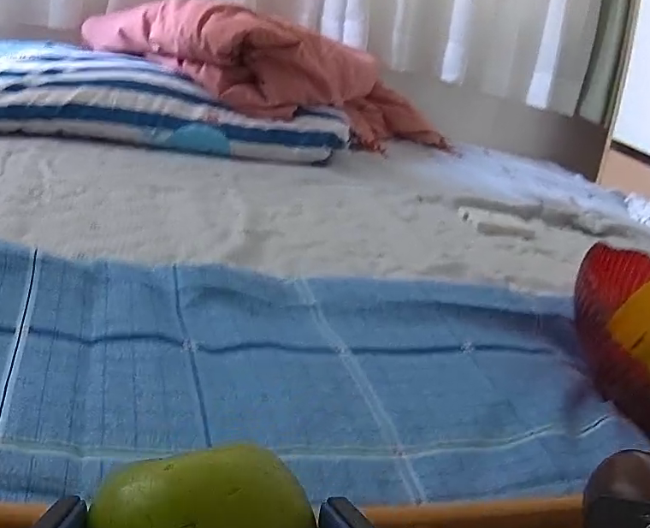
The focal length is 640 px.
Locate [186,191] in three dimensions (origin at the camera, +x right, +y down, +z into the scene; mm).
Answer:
(-164, -89, 752)

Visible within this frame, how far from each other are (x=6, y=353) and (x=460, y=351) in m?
0.33

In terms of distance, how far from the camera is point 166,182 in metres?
0.78

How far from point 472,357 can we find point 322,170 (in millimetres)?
556

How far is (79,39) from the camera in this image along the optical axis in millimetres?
1301

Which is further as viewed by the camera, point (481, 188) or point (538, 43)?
point (538, 43)

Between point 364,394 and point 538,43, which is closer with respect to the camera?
point 364,394

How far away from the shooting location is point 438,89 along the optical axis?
65.72 inches

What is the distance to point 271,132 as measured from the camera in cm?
97.2

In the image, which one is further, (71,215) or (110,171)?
(110,171)

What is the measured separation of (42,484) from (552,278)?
2.145 ft

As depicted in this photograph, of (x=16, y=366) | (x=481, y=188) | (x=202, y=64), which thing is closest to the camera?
(x=16, y=366)

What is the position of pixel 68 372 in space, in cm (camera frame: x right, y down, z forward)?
(-14.5, 6.0, 33.9)

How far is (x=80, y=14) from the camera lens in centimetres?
131.6

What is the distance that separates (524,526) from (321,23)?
142.6 centimetres

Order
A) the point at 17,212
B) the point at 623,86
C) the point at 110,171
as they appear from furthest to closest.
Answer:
the point at 623,86 > the point at 110,171 > the point at 17,212

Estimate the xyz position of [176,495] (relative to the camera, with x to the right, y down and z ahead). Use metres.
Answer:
(-0.030, 0.047, 0.122)

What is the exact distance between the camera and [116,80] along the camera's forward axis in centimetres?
94.4

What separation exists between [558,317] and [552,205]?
54.6 cm

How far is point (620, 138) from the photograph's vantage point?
1626 mm

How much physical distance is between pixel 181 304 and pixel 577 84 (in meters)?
1.69

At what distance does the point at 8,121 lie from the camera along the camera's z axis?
34.07 inches

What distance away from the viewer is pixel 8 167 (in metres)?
0.73
